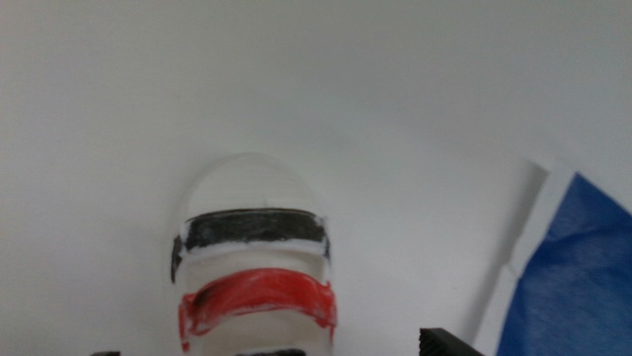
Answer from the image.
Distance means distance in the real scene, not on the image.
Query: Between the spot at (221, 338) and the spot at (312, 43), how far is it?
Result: about 11.4 cm
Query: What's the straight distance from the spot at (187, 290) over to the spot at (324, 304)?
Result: about 4.6 cm
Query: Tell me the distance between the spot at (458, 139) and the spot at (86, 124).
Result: about 14.4 cm
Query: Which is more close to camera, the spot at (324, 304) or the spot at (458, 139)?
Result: the spot at (324, 304)
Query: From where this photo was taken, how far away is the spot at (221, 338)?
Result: about 14.1 cm
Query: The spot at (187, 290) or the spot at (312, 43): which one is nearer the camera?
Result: the spot at (187, 290)
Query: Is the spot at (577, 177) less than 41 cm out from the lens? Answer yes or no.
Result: yes
